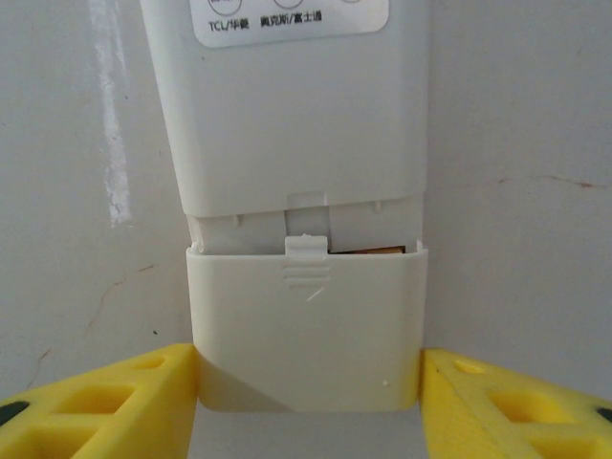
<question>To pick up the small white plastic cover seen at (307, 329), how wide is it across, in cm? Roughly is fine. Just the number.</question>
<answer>5</answer>
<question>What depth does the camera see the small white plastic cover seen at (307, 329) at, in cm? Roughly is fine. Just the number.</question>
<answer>8</answer>
